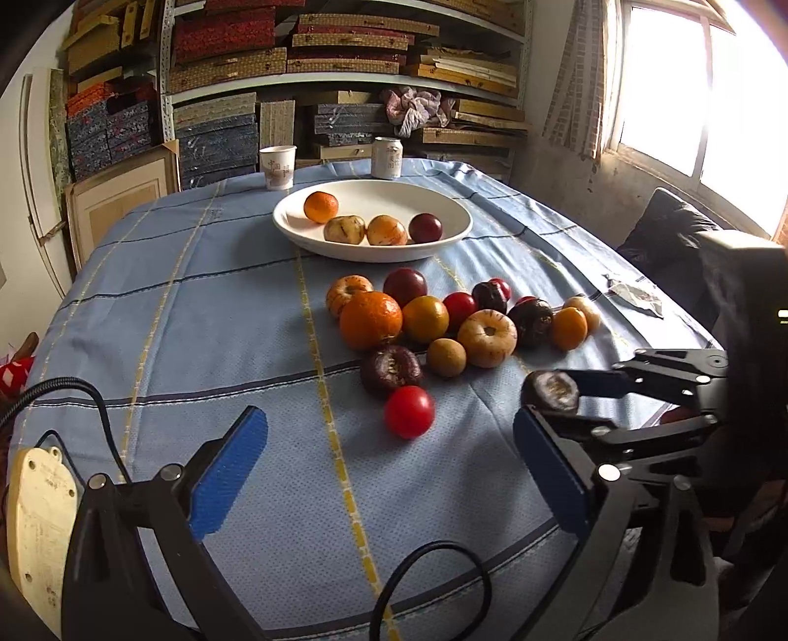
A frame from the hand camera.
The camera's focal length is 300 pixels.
To grasp the red tomato at (x=409, y=410), the gripper must open about 29 mm.
Comparing the red tomato at (x=409, y=410) with the white can at (x=387, y=150), the nearer to the camera is the red tomato.
The direct distance between the red tomato at (x=409, y=410) and the paper cup at (x=277, y=161) works out to 521 mm.
